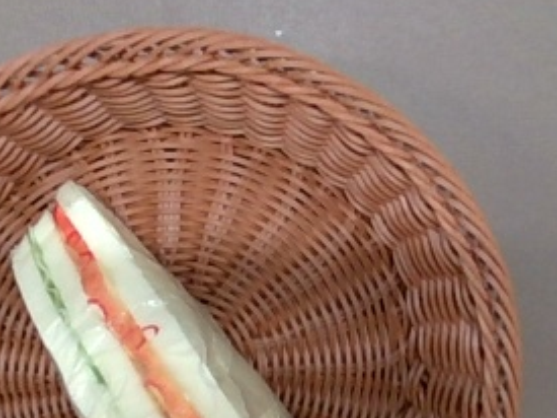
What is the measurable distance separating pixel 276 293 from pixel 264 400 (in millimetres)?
72

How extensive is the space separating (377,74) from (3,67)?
6.39 inches

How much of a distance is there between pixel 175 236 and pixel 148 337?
0.267ft

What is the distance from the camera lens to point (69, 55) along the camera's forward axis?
302mm

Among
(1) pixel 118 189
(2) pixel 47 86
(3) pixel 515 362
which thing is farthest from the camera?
(1) pixel 118 189

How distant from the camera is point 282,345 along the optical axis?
358mm

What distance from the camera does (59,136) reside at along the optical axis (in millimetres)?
336

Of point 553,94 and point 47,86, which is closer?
point 47,86

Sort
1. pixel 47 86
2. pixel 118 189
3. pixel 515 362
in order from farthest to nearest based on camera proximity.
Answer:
pixel 118 189, pixel 515 362, pixel 47 86

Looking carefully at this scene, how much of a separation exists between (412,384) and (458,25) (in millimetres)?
163

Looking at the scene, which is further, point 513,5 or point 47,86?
point 513,5

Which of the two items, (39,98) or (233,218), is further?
(233,218)

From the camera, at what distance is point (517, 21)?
1.205 feet

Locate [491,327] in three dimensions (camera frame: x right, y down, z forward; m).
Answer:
(0.086, 0.048, 0.318)

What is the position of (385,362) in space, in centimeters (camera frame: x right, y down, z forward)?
(5.0, 7.2, 36.4)

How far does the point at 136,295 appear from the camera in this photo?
0.943 ft

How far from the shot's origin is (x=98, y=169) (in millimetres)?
350

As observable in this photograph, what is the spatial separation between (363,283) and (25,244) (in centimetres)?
15.1

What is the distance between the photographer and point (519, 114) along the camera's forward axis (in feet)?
1.218

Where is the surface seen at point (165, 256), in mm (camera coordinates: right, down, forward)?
(-51, 22, 351)

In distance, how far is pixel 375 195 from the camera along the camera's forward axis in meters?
0.341

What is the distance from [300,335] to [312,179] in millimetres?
71

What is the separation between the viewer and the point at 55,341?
29.6 cm
